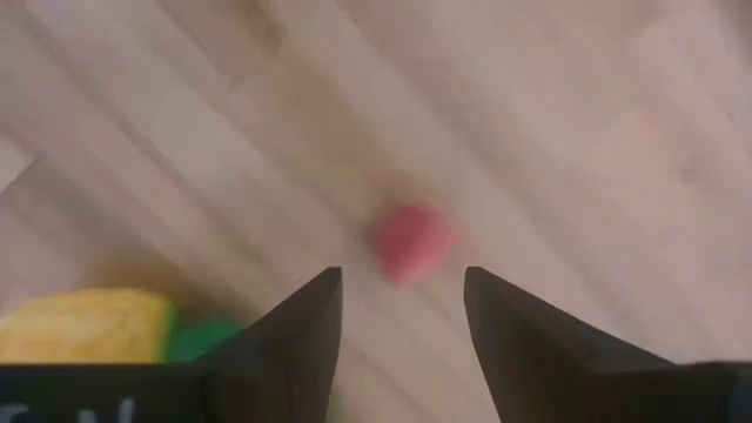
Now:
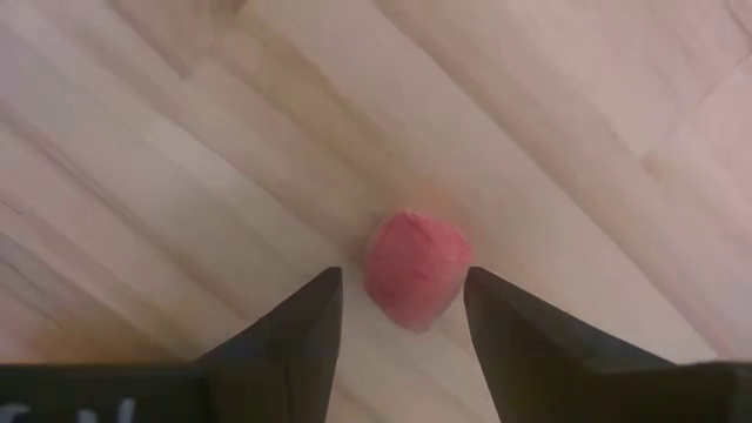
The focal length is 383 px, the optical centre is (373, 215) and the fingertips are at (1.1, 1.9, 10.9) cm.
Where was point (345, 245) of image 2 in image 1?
[351, 224]
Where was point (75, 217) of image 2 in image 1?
[142, 180]
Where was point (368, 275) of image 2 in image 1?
[370, 247]
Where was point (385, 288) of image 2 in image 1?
[381, 257]
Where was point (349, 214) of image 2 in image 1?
[356, 201]
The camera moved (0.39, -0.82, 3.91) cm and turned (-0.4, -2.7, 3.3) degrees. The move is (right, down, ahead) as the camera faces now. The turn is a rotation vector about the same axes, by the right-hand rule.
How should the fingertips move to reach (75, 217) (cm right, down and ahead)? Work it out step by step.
Match in image 1: (142, 180)
Lens distortion: small
Corrected for the turn = (142, 180) rotated by (0.4, 2.7, -3.3) degrees = (164, 191)
Disparity in x = 164 − 75 = 89 px
Pixels from centre = 164 − 373 = -209 px
Depth = (focal length × move right − pixels from centre × move ahead) / disparity = (383 × 0.39 − (-209) × 3.91) / 89 = (149.37 − (-817.19)) / 89 = 966.56 / 89 = 10.9 cm
Right of the camera = (x − centre x) × depth / focal length = (75 − 373) × 10.9 / 383 = -8.5 cm
Down from the camera = (y − centre y) × depth / focal length = (217 − 215) × 10.9 / 383 = 0.1 cm
Offset = (right, down, depth) − fingertips = (-8.5, 0.1, 10.9) − (1.1, 1.9, 10.9) = (-9.6, -1.8, 0.0) cm
Would closing now pinch that exact spot? no
